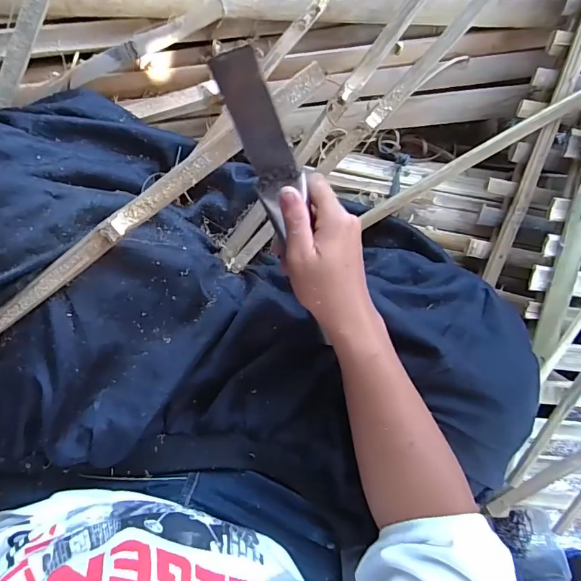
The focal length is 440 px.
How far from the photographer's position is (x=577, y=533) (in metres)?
0.696

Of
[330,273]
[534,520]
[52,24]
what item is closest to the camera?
[330,273]

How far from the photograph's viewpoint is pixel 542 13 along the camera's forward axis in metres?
0.476

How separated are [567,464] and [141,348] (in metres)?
0.558

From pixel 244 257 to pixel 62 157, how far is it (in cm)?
22.2

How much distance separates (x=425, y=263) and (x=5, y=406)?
0.440m

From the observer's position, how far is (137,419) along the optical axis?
39.0 cm

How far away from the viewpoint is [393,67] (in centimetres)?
49.6

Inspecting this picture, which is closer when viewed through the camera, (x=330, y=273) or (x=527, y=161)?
(x=330, y=273)

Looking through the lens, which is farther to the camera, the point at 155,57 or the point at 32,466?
the point at 155,57

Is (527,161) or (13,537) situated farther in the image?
(527,161)

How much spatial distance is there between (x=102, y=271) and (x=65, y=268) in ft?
0.111

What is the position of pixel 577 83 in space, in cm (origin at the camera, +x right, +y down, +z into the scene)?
(30.1, -21.9, 48.3)

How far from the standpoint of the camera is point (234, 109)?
1.029ft

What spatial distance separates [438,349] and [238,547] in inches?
9.74

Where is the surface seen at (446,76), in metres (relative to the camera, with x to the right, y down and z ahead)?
(0.177, -0.245, 0.514)

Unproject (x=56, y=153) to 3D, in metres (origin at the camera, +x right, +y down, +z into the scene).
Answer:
(-0.231, -0.135, 0.416)

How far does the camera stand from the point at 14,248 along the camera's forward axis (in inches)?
13.75

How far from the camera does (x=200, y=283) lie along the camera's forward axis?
17.35 inches

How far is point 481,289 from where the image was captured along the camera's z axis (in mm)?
473

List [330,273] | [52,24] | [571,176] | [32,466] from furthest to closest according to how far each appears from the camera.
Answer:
1. [571,176]
2. [52,24]
3. [32,466]
4. [330,273]

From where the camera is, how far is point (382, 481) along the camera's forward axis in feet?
1.272

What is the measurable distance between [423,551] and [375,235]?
32.8cm
